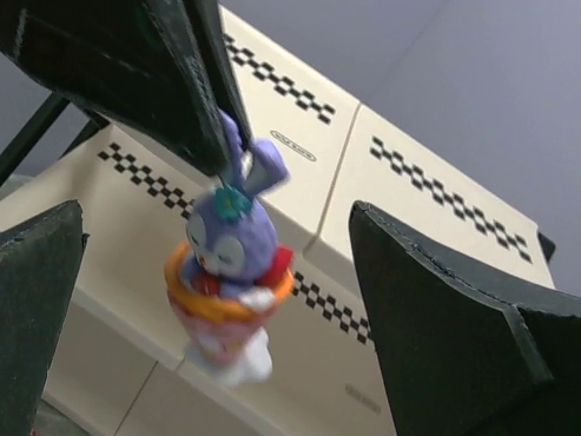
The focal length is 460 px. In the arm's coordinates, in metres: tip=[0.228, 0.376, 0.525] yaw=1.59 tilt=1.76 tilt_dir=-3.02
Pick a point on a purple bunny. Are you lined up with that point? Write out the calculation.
Purple bunny: at (231, 233)
Going straight down, the gripper lands at: (159, 291)
Error right in the picture ≈ 0.012 m
Error up in the picture ≈ 0.007 m
Picture right, in the arm's axes = (cos(yaw), sin(yaw)) = (cos(1.59), sin(1.59)) = (-0.019, 1.000)
Picture up, in the arm's axes = (-sin(yaw), cos(yaw)) = (-1.000, -0.019)
Move = error right × picture right + error up × picture up = 0.012 × (-0.019, 1.000) + 0.007 × (-1.000, -0.019) = (-0.007, 0.012) m
Goal = tip + move = (0.228, 0.376) + (-0.007, 0.012) = (0.221, 0.388) m
Distance to move = √((-0.007)² + 0.012²) = 0.014 m
Lined up (within 0.02 m)? 0.014 < 0.02, so yes
